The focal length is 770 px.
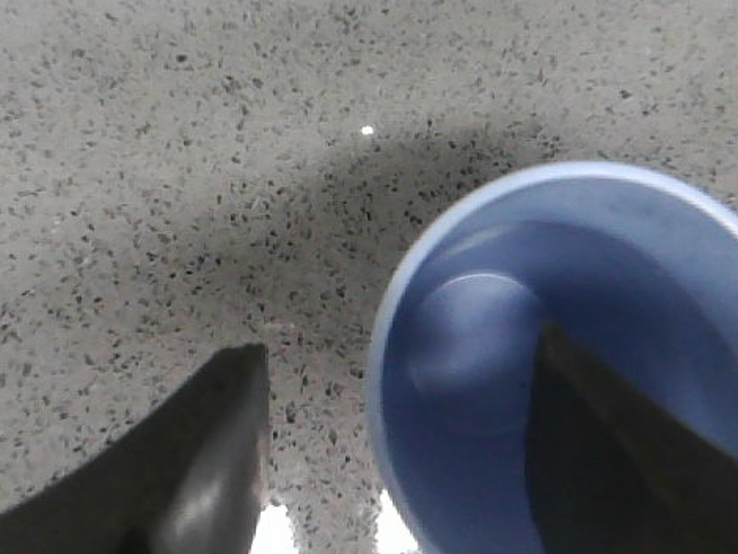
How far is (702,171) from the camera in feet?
0.795

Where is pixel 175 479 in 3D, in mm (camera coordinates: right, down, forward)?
(-20, 20, 82)

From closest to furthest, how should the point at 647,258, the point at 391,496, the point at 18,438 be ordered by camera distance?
the point at 391,496 → the point at 647,258 → the point at 18,438

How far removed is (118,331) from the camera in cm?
23.3

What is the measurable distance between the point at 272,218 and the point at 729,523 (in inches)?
7.13

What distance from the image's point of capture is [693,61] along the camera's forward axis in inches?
9.62

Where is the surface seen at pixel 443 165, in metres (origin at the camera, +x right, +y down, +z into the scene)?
(0.023, -0.035, 0.240)

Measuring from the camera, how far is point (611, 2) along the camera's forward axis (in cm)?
24.5

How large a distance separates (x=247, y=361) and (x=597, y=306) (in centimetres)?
12.4

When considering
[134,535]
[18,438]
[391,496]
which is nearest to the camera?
[134,535]

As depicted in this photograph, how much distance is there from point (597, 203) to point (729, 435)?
52 mm

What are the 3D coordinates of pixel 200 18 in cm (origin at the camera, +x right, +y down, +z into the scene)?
(-5.3, -8.1, 23.9)

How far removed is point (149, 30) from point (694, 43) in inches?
6.89

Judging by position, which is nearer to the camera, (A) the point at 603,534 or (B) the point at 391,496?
(A) the point at 603,534

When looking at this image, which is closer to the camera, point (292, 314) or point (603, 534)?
point (603, 534)

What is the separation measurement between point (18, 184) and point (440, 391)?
0.141 metres

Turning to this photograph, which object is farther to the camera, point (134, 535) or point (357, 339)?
point (357, 339)

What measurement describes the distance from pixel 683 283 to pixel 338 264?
0.352 feet

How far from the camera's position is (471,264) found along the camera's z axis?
23.2 cm

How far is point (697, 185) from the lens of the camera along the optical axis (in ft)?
0.795

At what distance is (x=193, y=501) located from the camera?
0.280 ft

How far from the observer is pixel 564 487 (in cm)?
10.4

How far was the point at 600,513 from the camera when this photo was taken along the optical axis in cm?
9.3
